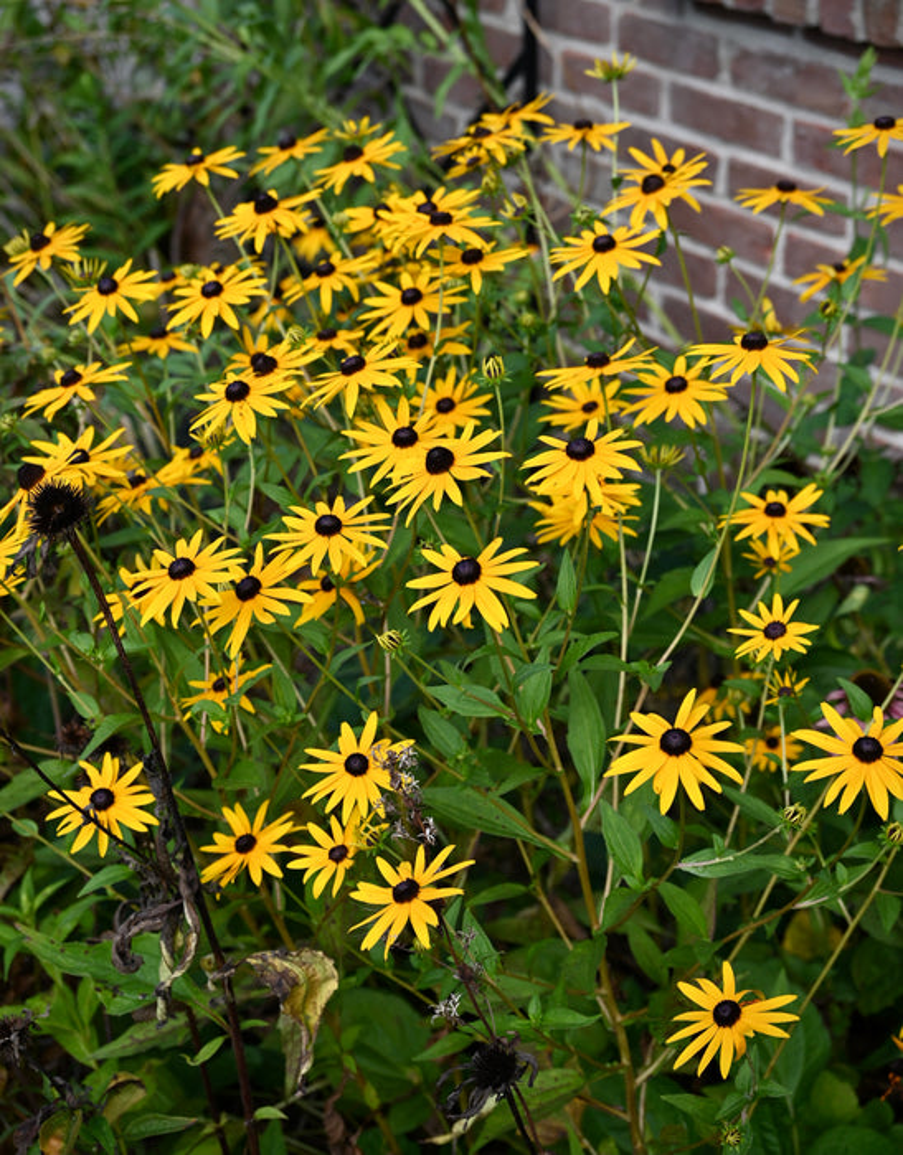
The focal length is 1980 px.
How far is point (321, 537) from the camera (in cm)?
199.8
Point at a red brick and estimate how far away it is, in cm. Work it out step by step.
Pixel: (789, 80)
Edges: (732, 61), (846, 98)
Size in the image = sqrt((846 - 732)^2 + (98 - 61)^2) = 120 px
Real size: about 18.5 cm
Distance = focal length * real size / size in the image = 1980 * 18.5 / 120 = 305.2 cm
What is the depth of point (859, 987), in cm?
240.0
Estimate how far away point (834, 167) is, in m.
3.044
